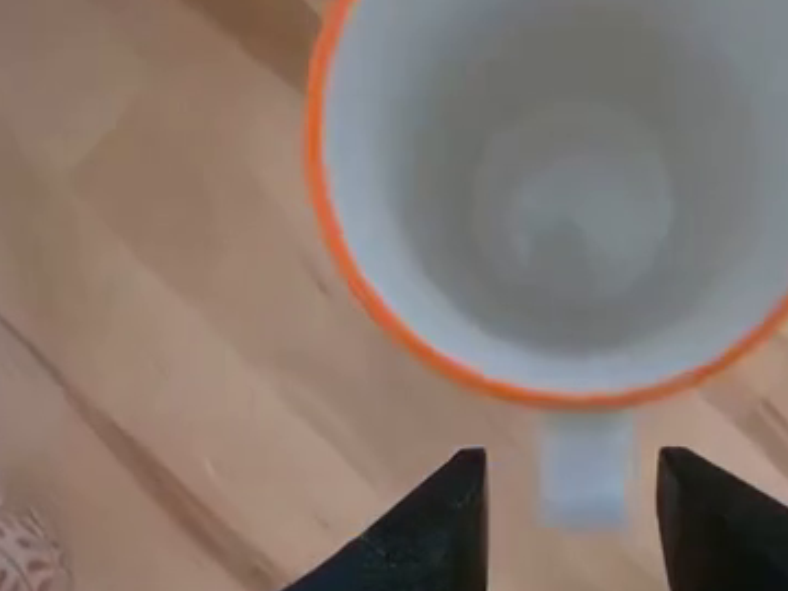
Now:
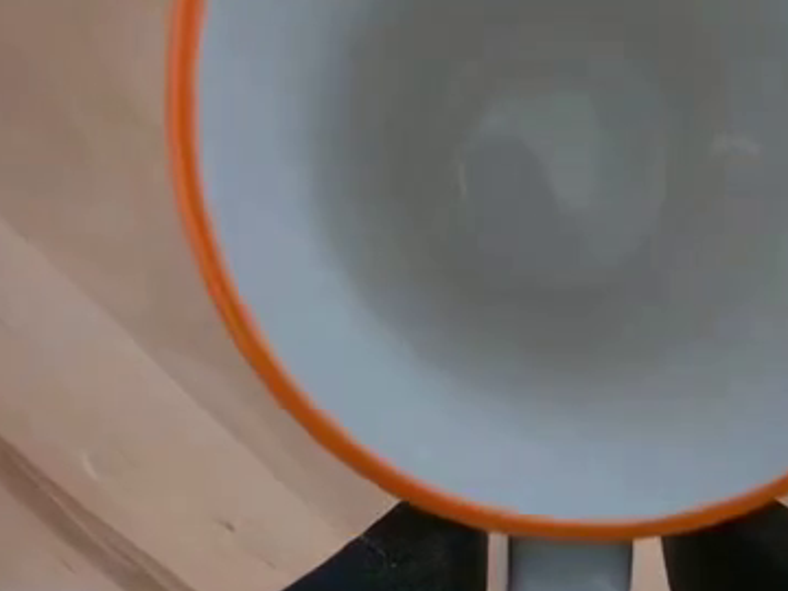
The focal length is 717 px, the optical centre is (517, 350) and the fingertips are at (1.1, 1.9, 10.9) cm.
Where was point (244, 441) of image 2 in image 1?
[336, 448]
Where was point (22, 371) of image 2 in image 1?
[168, 397]
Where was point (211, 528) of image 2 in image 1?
[308, 525]
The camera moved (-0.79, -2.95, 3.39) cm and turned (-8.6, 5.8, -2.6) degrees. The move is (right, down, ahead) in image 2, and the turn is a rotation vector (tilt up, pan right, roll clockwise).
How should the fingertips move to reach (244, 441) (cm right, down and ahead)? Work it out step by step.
Same point in image 1: (336, 448)
Lens distortion: small
Corrected for the turn = (336, 448) rotated by (8.6, -5.8, 2.6) degrees = (256, 331)
Shift in y = 331 - 441 = -110 px
Pixels from centre = 331 - 350 = -19 px
Depth = (focal length * move down - pixels from centre * move ahead) / shift = (717 * (-2.95) - (-19) * 3.39) / (-110) = (-2115.15 - (-64.41)) / (-110) = -2050.74 / (-110) = 18.6 cm
Right of the camera = (x - centre x) * depth / focal length = (244 - 517) * 18.6 / 717 = -7.1 cm
Down from the camera = (y - centre y) * depth / focal length = (441 - 350) * 18.6 / 717 = 2.4 cm
From the fingertips = (right, down, depth) - fingertips = (-7.1, 2.4, 18.6) - (1.1, 1.9, 10.9) = (-8.2, 0.5, 7.7) cm
If I closed now, would that point be between the fingertips? no
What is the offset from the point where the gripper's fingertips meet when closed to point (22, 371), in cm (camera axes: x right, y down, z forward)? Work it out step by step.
Same point in image 1: (168, 397)
Lens distortion: small
Corrected for the turn = (168, 397) rotated by (8.6, -5.8, 2.6) degrees = (72, 270)
Shift in y = 270 - 371 = -101 px
Pixels from centre = 270 - 350 = -80 px
Depth = (focal length * move down - pixels from centre * move ahead) / shift = (717 * (-2.95) - (-80) * 3.39) / (-101) = (-2115.15 - (-271.2)) / (-101) = -1843.95 / (-101) = 18.3 cm
Right of the camera ≈ -12.8 cm
Down from the camera ≈ 0.5 cm
From the fingertips = (right, down, depth) - fingertips = (-12.8, 0.5, 18.3) - (1.1, 1.9, 10.9) = (-13.9, -1.4, 7.4) cm
If I closed now, would that point be between the fingertips? no
